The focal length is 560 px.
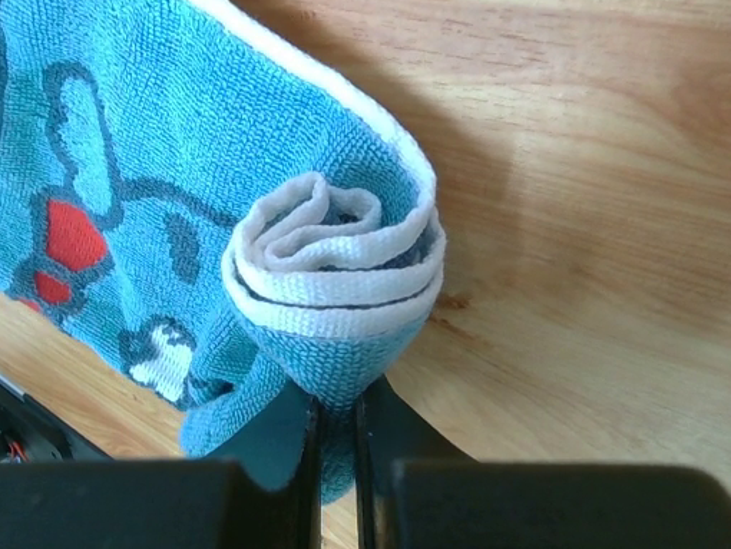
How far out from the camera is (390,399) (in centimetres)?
10.7

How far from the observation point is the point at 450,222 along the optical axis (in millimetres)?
125

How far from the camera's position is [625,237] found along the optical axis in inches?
4.15

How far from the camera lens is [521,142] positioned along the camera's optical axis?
10.9 centimetres

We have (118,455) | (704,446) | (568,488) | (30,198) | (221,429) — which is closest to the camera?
(568,488)

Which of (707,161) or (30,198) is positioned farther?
(30,198)

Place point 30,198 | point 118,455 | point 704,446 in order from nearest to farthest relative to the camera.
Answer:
point 704,446 → point 30,198 → point 118,455

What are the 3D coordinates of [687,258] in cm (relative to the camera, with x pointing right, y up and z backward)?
(5.8, 0.3, -10.1)

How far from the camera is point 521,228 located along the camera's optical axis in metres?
0.117

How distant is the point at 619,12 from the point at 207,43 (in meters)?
0.087

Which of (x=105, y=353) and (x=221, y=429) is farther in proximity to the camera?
(x=105, y=353)

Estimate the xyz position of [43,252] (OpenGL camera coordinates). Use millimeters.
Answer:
(-115, 8, -193)

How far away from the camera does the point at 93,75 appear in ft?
0.503

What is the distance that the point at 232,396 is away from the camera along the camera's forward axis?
0.167 metres

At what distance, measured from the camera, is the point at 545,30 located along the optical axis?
0.098 m

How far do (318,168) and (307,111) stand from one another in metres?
0.013

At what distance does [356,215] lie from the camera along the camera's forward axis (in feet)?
0.376

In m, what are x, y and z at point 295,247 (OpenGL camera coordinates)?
(-0.013, 0.005, -0.106)

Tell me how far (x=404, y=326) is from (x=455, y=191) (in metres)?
0.035

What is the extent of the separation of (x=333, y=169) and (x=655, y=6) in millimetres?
64

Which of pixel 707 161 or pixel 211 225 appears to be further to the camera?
pixel 211 225

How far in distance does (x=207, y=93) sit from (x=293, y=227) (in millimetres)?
49

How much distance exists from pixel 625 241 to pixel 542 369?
3.7 cm
